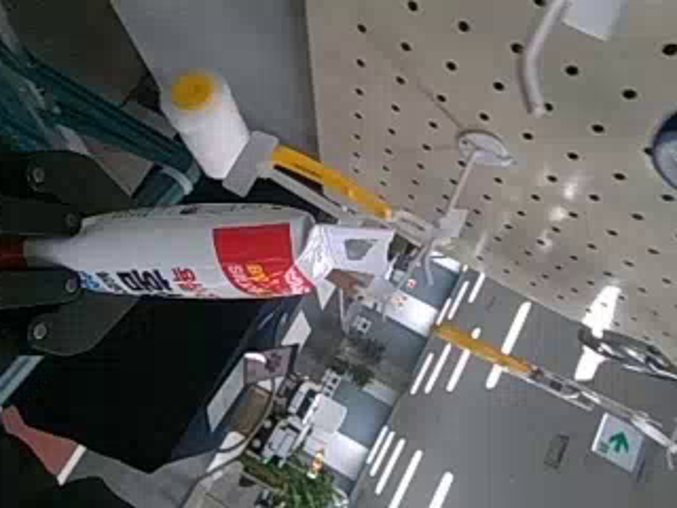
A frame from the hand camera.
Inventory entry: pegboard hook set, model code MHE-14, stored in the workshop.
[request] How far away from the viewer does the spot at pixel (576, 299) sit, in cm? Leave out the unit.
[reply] 44.8
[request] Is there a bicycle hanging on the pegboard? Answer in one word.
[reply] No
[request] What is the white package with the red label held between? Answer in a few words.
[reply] The black gripper fingers
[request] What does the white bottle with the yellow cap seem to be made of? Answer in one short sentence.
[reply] It seems to be made of plastic.
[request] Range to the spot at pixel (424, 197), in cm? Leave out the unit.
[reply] 41.8
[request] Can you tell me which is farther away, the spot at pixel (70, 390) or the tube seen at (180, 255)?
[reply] spot at pixel (70, 390)
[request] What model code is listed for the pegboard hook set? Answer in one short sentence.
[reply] The model code listed is MHE-14.
